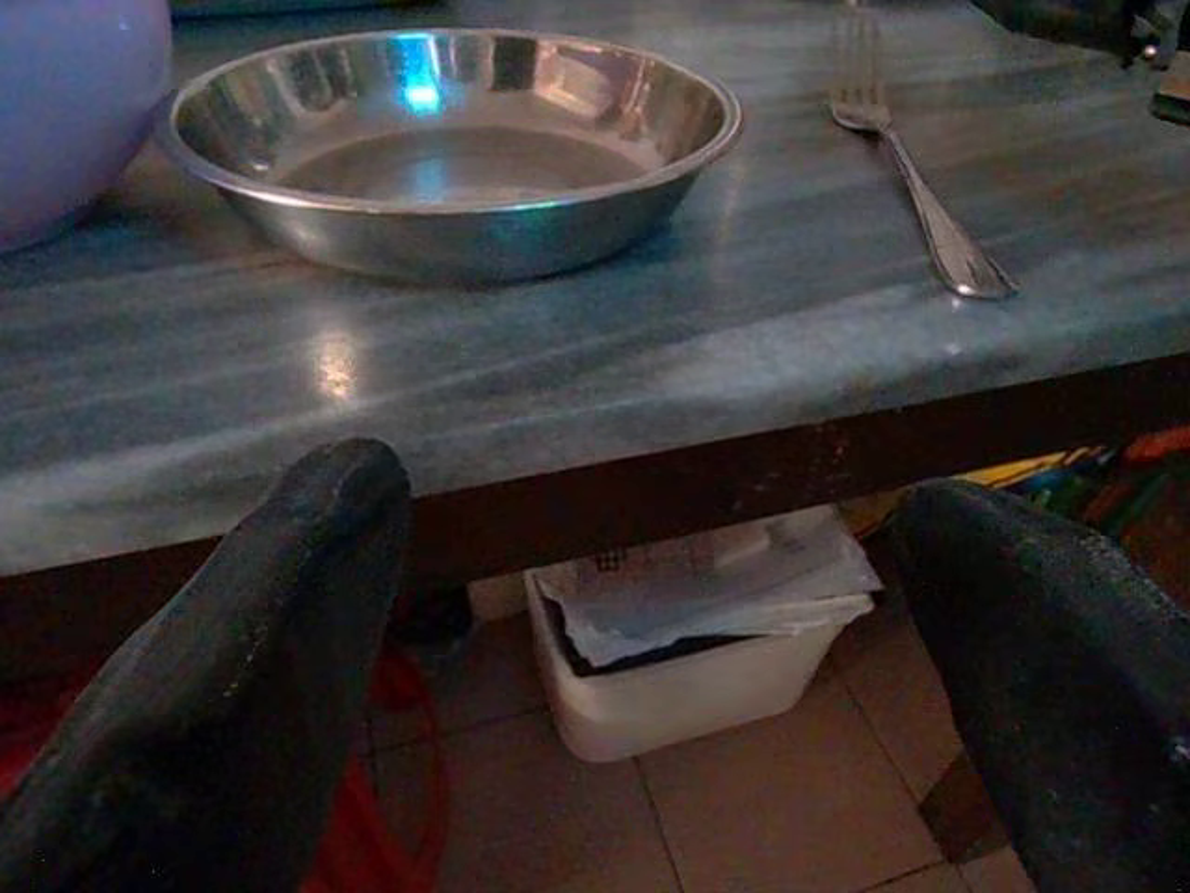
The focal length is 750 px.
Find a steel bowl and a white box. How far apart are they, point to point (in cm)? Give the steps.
Steel bowl: pixel (473, 157), depth ≈ 24.1 cm
White box: pixel (774, 674), depth ≈ 77.9 cm
Gap across the image ≈ 39.6 cm
Depth gap = 77.9 - 24.1 = 53.8 cm
Total distance = √(gap across the image² + depth gap²) = √(39.6² + 53.8²) = 66.8 cm
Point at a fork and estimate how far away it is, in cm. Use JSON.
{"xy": [861, 110], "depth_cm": 29.8}
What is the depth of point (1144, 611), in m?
0.067
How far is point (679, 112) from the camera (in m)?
0.241
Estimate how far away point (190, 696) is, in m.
0.056
